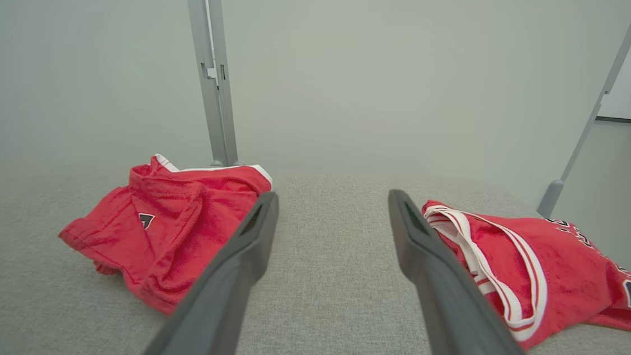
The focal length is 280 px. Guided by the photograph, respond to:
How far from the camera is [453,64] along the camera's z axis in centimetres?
65.7

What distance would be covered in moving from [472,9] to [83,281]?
0.820m

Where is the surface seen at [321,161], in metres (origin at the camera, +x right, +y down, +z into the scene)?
(0.018, -0.045, 0.796)

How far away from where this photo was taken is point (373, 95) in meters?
0.703

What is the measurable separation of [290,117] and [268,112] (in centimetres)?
5.9

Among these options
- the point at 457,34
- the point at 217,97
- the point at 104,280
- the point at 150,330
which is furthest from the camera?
the point at 217,97

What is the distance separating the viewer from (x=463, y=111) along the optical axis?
0.708 m

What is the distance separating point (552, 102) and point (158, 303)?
0.918m

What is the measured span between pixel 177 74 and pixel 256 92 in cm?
20.6

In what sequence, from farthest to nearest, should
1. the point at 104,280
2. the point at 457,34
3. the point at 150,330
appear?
the point at 457,34
the point at 104,280
the point at 150,330

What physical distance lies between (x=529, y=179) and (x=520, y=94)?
0.865 feet

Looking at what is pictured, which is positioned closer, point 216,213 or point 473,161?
point 216,213

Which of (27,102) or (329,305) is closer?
(329,305)

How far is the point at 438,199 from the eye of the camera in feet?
1.358

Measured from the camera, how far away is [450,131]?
73.4cm

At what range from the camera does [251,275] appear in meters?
0.084

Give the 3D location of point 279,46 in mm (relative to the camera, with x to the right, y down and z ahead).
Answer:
(-86, -315, 665)

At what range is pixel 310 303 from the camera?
9.59 inches

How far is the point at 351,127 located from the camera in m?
0.746

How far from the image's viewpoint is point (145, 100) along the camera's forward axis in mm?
747

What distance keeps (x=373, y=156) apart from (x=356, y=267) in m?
0.536

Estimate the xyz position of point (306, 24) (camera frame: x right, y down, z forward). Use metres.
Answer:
(-0.019, -0.356, 0.639)

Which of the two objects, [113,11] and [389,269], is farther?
[113,11]
